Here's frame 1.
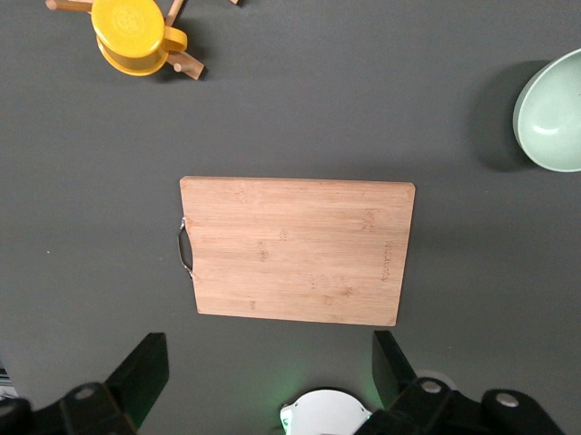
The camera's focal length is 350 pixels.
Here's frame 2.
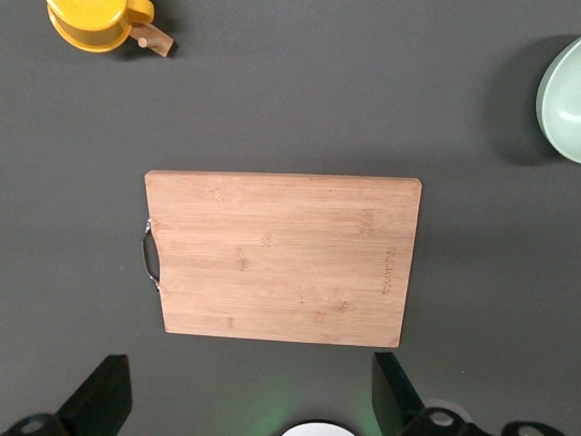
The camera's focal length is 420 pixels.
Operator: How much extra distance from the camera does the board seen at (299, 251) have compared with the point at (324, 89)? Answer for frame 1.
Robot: around 7.9 cm
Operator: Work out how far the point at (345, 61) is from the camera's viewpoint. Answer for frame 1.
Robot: around 43.6 cm
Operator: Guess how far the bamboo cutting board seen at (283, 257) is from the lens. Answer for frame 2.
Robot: around 53.0 cm
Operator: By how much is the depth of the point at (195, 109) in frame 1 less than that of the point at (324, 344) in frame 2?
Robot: 11.4 cm
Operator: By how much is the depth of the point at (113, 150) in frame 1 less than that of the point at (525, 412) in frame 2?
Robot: 10.2 cm
